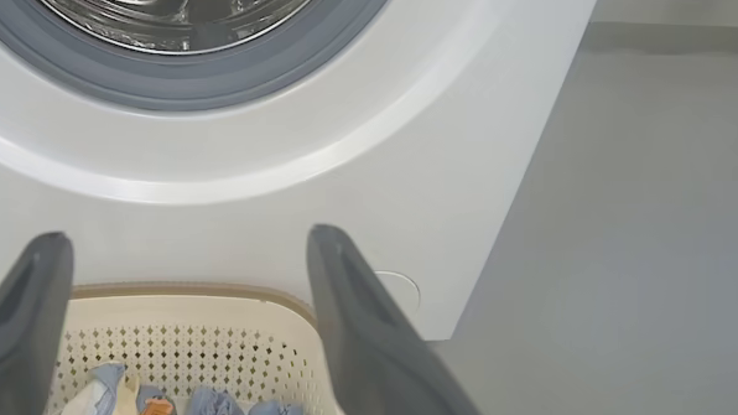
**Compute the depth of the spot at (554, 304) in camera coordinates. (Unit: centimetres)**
Roughly 79.0 cm

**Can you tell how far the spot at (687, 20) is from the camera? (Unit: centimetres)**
Roughly 143.8 cm

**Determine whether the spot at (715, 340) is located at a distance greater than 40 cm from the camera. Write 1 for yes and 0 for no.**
1

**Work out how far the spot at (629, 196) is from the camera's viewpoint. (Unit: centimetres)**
Roughly 99.7 cm

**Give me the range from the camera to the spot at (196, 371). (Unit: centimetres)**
Roughly 55.8 cm

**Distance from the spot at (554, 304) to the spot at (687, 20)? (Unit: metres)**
Roughly 0.938 m

